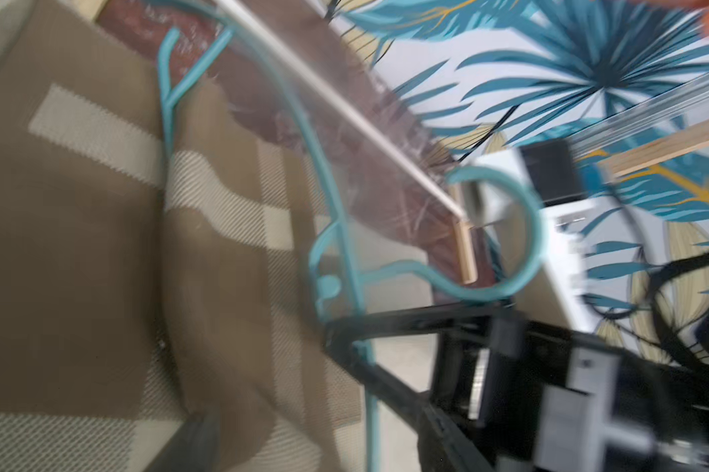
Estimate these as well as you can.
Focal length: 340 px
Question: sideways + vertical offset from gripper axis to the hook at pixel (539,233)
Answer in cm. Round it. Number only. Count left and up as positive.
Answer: (-10, 2)

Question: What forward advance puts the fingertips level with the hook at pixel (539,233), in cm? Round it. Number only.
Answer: 7

